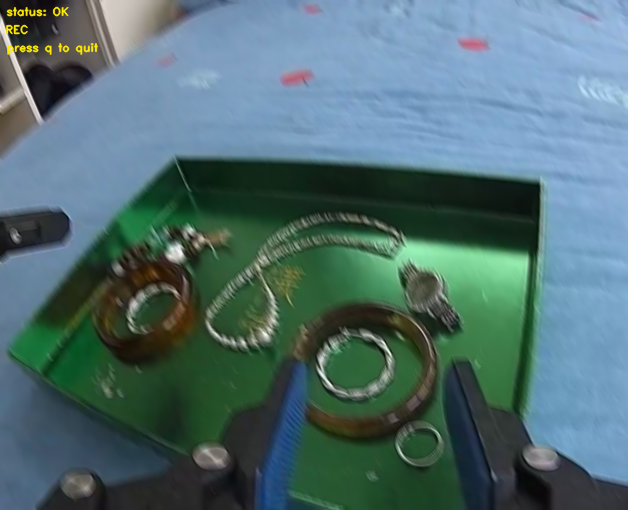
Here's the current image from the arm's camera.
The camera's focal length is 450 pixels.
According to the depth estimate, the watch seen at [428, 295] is 23.1 cm from the camera.
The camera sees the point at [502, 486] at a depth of 6.3 cm.
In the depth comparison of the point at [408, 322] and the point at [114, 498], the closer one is the point at [114, 498].
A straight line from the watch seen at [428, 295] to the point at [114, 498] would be 19.1 cm long.
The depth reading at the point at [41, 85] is 125.5 cm.
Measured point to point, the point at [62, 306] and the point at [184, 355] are 10.8 cm apart.
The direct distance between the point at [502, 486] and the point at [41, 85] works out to 164.8 cm.
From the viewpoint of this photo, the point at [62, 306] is 28.8 cm away.
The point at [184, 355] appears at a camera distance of 26.1 cm.
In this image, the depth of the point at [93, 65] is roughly 140.2 cm.
